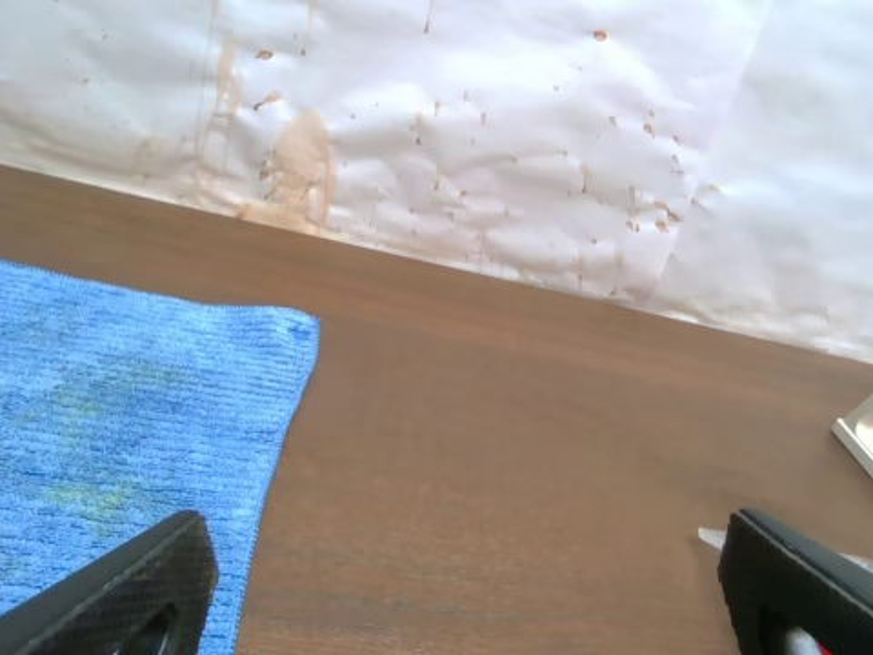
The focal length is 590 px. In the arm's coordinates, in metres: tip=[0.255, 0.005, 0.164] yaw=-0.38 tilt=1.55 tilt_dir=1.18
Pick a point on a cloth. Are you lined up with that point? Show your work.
Cloth: pixel (59, 435)
Where the gripper would land if lowered vertically: below the image
Error right in the image ≈ -0.177 m
Error up in the image ≈ 0.159 m
Image right, in the arm's axes = (cos(yaw), sin(yaw)) = (cos(-0.38), sin(-0.38)) = (0.929, -0.371)
Image up, in the arm's axes = (-sin(yaw), cos(yaw)) = (0.371, 0.929)
Move = error right × image right + error up × image up = -0.177 × (0.929, -0.371) + 0.159 × (0.371, 0.929) = (-0.105, 0.213) m
Target = tip + move = (0.255, 0.005) + (-0.105, 0.213) = (0.150, 0.218) m
Length of the move = √((-0.105)² + 0.213²) = 0.237 m
Lined up (within 0.02 m)? 0.237 ≥ 0.02, so no
